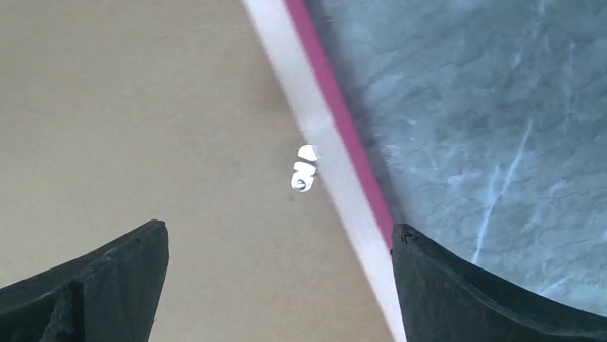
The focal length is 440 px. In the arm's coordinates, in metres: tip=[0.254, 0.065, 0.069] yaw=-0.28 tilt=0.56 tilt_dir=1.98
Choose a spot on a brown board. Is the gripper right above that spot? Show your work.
Brown board: pixel (71, 111)
Where the gripper would land: (322, 175)
Gap right in the image ≈ -0.139 m
Gap up in the image ≈ 0.011 m
Image right, in the arm's axes = (cos(yaw), sin(yaw)) = (cos(-0.28), sin(-0.28)) = (0.961, -0.276)
Image up, in the arm's axes = (-sin(yaw), cos(yaw)) = (0.276, 0.961)
Move = gap right · image right + gap up · image up = -0.139 · (0.961, -0.276) + 0.011 · (0.276, 0.961) = (-0.131, 0.049) m
Target = tip + move = (0.254, 0.065) + (-0.131, 0.049) = (0.123, 0.114) m
Distance to move = √((-0.131)² + 0.049²) = 0.140 m
Lined up (within 0.02 m)? 0.140 ≥ 0.02, so no
